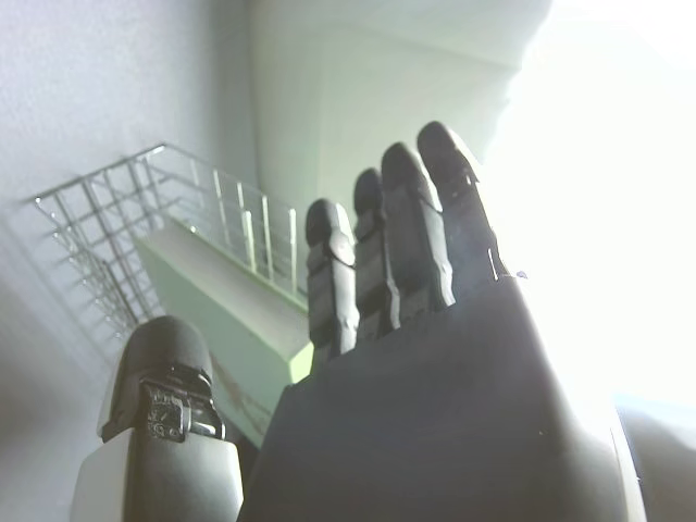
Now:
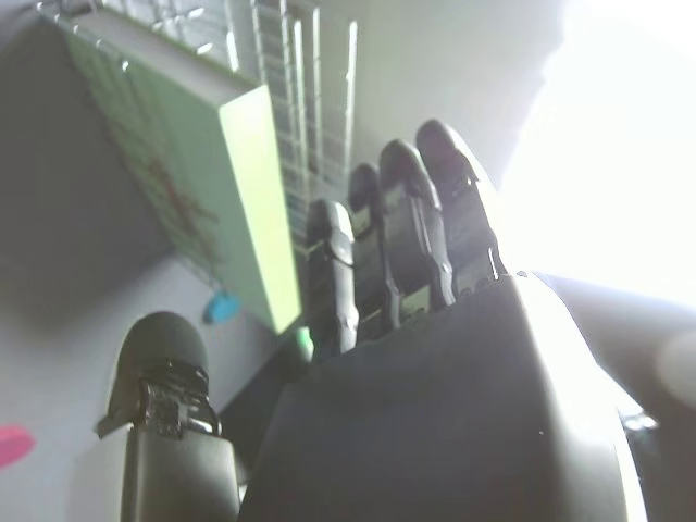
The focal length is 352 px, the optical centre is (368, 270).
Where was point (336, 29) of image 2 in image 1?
[292, 173]
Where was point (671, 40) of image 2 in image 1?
[552, 196]
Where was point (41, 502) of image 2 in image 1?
out of view
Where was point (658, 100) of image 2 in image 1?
[551, 236]
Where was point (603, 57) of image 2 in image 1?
[502, 205]
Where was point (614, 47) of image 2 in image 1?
[510, 199]
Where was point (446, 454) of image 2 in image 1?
on the gripper
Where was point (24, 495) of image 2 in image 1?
out of view
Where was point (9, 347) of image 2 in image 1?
out of view
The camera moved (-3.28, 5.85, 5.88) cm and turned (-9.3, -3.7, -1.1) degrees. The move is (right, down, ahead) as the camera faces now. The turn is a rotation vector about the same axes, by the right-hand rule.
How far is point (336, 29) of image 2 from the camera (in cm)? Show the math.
In image 1: (292, 173)
Lens distortion: small
Corrected for the turn = (292, 173) rotated by (9.3, 3.7, 1.1) degrees = (314, 108)
Parallax in y = 108 - 29 = 79 px
Pixels from centre = 108 - 270 = -162 px
Depth = (focal length * move down - pixels from centre * move ahead) / parallax = (352 * 5.85 - (-162) * 5.88) / 79 = (2059.2 - (-952.56)) / 79 = 3011.76 / 79 = 38.1 cm
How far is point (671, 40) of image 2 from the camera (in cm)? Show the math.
In image 1: (552, 196)
Lens distortion: too large to triangulate
Depth: about 28.6 cm
